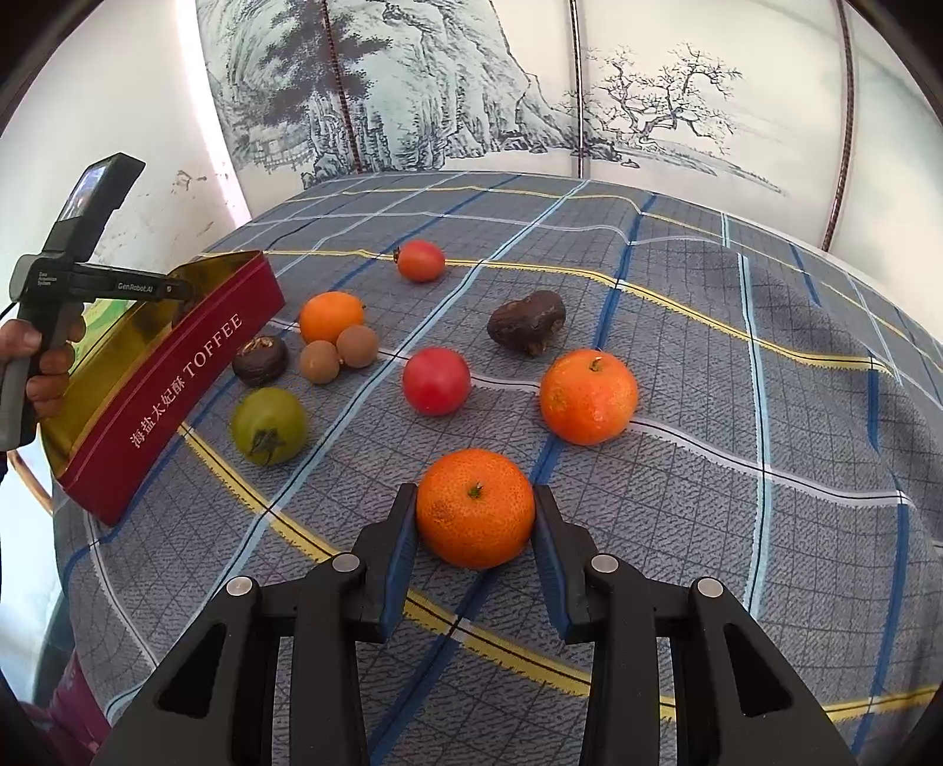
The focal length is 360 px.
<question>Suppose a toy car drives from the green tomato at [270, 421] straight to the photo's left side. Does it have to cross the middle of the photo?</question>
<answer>No</answer>
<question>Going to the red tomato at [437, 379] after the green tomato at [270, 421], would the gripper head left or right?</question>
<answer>Right</answer>
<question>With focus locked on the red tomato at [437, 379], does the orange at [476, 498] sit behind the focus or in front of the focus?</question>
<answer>In front of the focus</answer>
